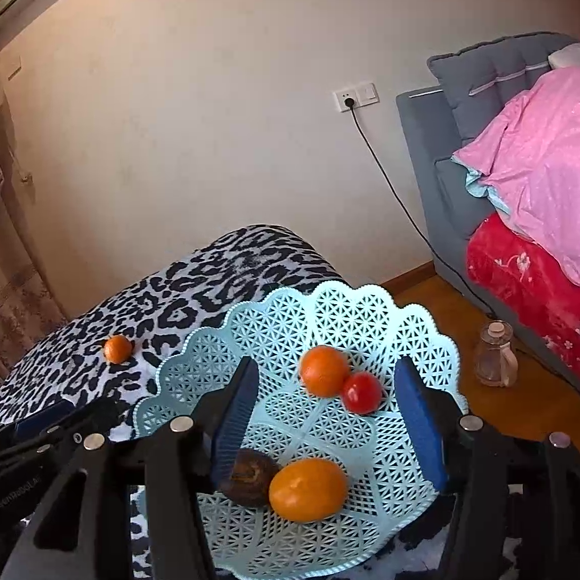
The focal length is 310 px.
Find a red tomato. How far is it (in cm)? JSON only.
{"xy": [361, 392], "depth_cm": 19.3}
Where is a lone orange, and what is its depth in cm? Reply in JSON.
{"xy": [118, 349], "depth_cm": 32.9}
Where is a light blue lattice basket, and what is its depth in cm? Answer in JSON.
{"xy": [378, 309], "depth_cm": 22.7}
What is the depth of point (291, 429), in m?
0.207
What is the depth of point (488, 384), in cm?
88.8
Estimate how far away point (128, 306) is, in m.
0.477
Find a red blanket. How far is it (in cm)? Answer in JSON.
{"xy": [530, 278], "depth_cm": 81.0}
